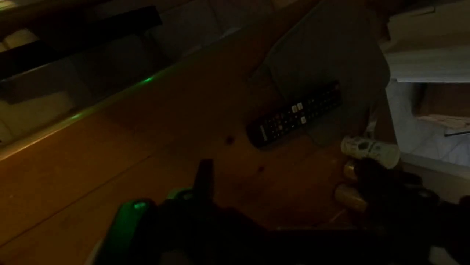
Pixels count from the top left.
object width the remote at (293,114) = 4.1 cm
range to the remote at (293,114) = 40.8 cm
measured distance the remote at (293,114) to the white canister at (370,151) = 15.1 cm
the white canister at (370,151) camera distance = 44.5 cm
